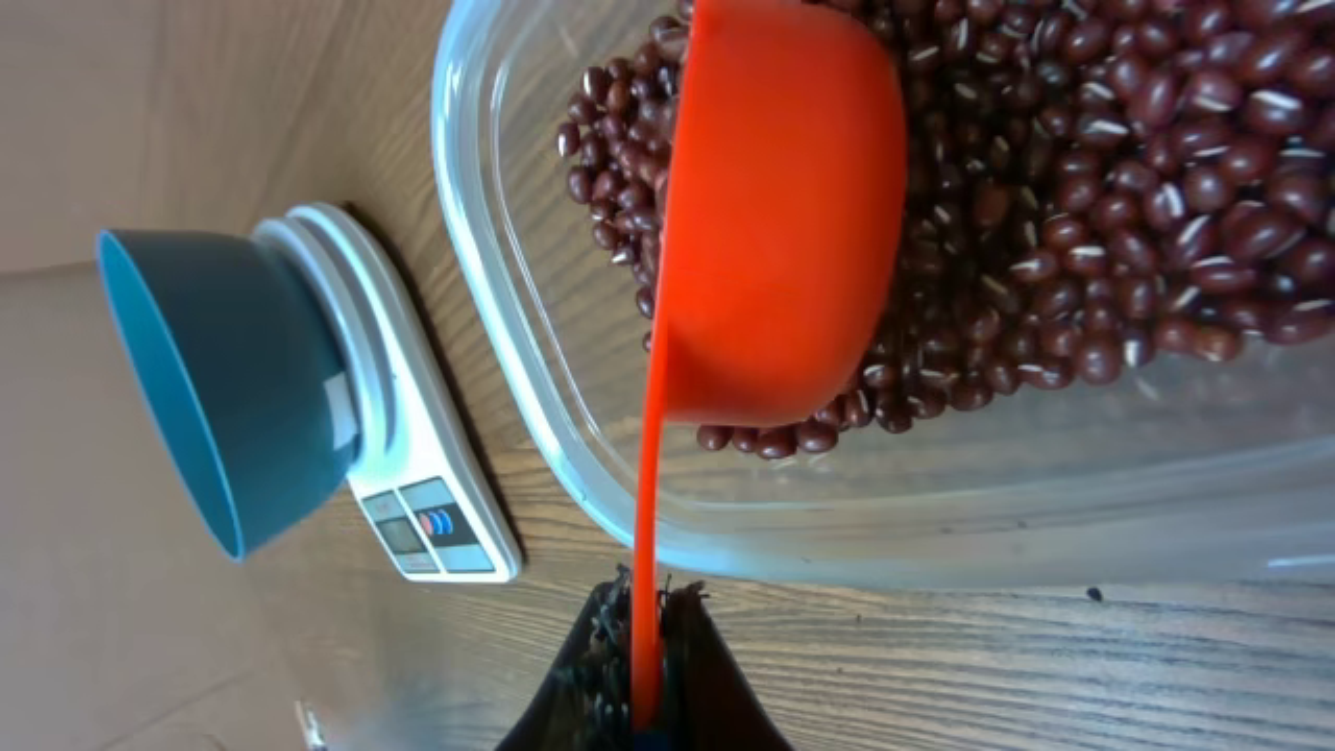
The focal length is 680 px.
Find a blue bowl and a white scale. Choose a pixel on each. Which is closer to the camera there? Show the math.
Blue bowl: pixel (230, 341), depth ≈ 27.4 cm
White scale: pixel (414, 476), depth ≈ 35.1 cm
Compare the depths: 27.4 < 35.1
Closer to the camera: blue bowl
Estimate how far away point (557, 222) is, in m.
0.240
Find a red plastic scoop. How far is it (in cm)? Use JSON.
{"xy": [789, 147], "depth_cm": 9.1}
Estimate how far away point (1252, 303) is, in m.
0.088
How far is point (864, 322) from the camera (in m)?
0.098
